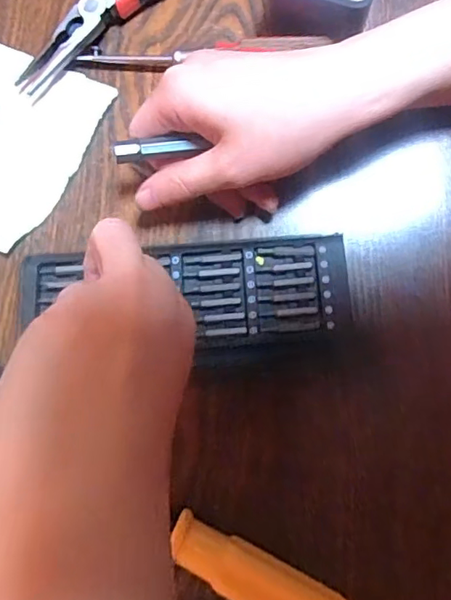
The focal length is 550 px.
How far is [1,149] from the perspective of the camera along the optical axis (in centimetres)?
29.0

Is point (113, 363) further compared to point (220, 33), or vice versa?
point (220, 33)

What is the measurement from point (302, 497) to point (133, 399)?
0.128m

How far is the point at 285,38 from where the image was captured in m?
0.263

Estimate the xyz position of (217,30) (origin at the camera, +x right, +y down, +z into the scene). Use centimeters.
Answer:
(-0.5, -15.3, 28.6)

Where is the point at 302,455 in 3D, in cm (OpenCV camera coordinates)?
(3.6, 6.7, 27.1)

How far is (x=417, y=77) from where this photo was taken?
212mm

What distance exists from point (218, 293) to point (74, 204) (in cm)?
9.0

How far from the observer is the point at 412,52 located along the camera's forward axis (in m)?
0.217

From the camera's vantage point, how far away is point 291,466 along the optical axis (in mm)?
271

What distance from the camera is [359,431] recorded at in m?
0.272

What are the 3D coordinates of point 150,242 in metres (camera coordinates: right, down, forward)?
(-0.037, -0.031, 0.282)

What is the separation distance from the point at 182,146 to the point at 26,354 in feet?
0.384

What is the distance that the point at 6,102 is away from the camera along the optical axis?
11.41 inches

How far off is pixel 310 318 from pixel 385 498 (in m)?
0.086

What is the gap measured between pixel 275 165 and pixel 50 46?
0.149 meters

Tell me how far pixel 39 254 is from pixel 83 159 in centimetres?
5.4

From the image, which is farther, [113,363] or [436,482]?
[436,482]

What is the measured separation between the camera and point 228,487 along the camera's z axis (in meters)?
0.268

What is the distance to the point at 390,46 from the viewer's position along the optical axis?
0.220 m
